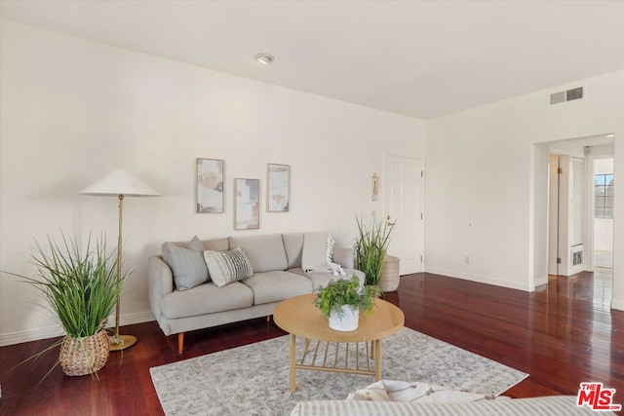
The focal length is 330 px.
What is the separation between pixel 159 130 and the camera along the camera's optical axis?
11.3ft

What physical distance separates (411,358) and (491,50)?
9.72ft

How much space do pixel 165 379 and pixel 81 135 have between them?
233 centimetres

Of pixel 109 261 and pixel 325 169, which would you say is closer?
pixel 109 261

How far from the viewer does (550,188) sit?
5.69 metres

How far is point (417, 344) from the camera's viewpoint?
9.32ft

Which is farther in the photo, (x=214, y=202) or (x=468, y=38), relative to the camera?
(x=214, y=202)

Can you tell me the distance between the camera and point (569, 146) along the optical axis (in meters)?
5.53

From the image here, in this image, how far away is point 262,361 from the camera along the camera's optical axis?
253 centimetres

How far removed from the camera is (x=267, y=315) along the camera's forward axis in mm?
3225

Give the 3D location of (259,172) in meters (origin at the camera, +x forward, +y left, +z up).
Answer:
(4.11, 0.65, 0.44)

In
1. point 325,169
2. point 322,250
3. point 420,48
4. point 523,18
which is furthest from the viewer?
point 325,169

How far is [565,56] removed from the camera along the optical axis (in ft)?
11.1

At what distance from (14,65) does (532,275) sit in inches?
248

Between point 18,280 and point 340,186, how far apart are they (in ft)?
12.2

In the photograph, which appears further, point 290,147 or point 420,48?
point 290,147

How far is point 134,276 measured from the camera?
3350mm

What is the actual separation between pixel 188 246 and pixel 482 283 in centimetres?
429

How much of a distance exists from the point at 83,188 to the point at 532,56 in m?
4.62

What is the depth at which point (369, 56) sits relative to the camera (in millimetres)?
3424

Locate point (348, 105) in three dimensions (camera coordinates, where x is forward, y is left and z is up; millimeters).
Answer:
(4938, -545, 1525)

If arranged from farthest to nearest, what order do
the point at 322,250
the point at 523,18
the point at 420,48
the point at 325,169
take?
the point at 325,169 → the point at 322,250 → the point at 420,48 → the point at 523,18

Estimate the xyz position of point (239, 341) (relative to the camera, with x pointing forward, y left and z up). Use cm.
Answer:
(294, 64, -118)
